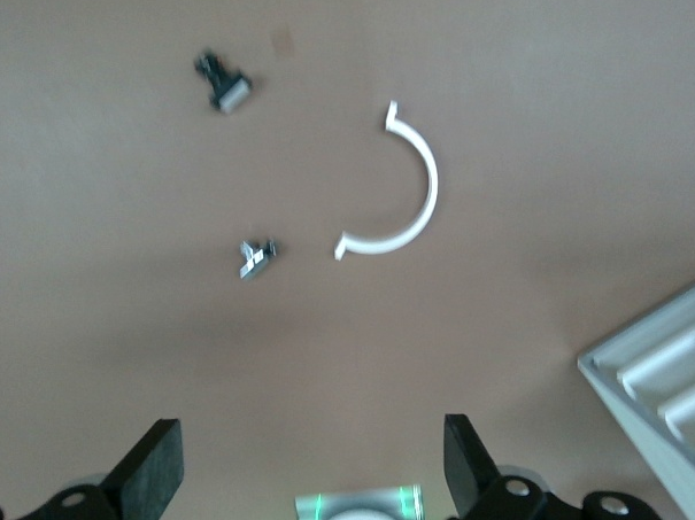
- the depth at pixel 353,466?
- About 65.8 centimetres from the camera.
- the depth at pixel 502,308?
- About 59.3 centimetres from the camera.
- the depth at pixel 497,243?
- About 57.1 centimetres from the camera.
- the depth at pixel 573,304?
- About 59.1 centimetres from the camera.
